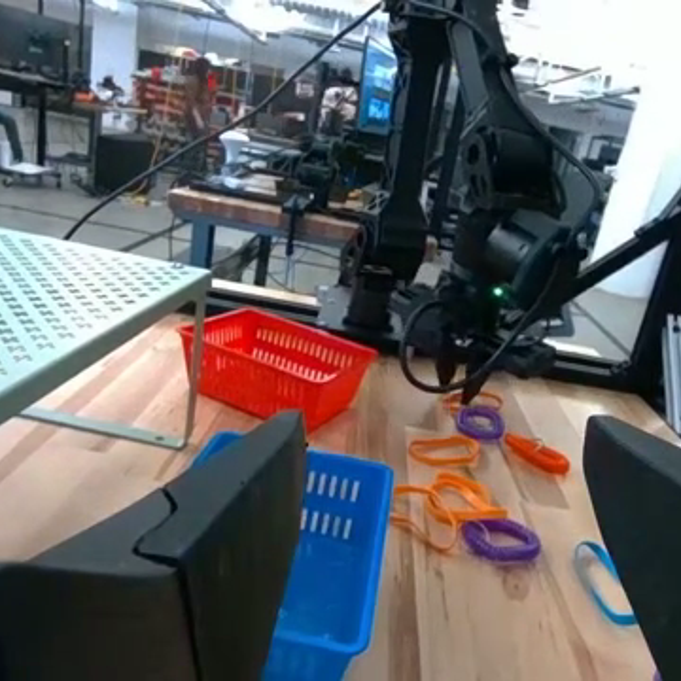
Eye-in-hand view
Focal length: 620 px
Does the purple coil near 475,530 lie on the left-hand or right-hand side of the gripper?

Right!

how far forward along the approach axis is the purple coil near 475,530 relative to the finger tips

Roughly 27 centimeters.

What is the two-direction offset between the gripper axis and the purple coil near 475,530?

5 centimeters to the right / 22 centimeters down.

